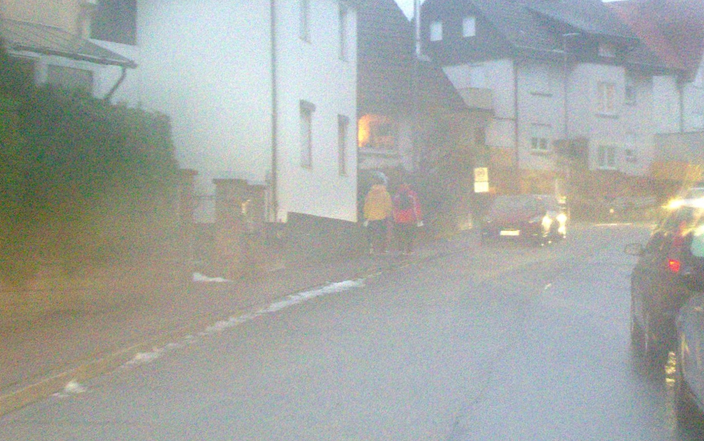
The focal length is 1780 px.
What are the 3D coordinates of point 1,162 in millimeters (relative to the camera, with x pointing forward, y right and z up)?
(15432, -3048, 500)

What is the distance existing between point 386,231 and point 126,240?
1881 centimetres

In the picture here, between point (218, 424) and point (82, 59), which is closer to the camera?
point (218, 424)

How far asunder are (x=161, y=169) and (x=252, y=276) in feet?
23.1

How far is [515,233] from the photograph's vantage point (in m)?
49.2

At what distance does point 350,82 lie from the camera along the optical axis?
3821 cm

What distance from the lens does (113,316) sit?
62.4 feet

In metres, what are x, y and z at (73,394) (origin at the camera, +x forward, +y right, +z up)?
(13.29, -2.08, -1.29)

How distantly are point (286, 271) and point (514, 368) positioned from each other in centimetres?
1582

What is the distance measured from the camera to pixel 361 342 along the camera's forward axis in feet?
61.1

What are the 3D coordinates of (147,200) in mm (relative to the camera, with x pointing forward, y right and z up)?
(22082, -2550, 249)

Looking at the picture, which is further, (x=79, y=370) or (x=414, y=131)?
(x=414, y=131)

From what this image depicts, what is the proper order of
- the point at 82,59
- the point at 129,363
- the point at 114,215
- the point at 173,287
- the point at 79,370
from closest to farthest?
the point at 79,370 → the point at 129,363 → the point at 114,215 → the point at 173,287 → the point at 82,59

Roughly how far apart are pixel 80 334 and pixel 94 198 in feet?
11.5

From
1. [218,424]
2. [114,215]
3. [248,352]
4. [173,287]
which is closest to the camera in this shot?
[218,424]

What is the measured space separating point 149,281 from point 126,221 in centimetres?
245

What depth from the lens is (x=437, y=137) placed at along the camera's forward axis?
5679 centimetres

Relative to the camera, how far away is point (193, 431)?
11307mm

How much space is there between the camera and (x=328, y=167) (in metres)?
36.3

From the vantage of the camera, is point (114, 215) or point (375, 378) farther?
point (114, 215)

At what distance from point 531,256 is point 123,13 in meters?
17.3

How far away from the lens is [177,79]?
117 feet

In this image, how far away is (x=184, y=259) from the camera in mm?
25200
